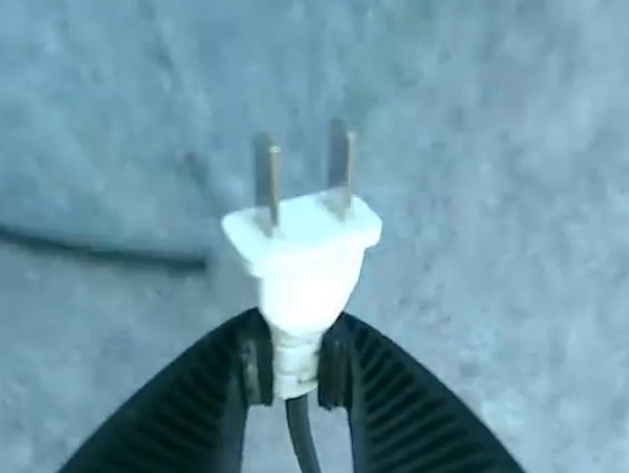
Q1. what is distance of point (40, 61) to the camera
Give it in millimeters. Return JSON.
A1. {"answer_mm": 124}

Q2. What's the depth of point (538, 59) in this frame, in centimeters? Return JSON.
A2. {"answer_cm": 12.2}

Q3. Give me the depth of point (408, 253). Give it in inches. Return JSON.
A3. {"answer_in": 5.5}

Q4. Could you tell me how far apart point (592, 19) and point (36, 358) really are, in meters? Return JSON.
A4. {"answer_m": 0.145}

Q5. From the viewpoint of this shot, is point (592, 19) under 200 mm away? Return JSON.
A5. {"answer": true}

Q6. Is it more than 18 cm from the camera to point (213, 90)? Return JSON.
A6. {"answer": false}

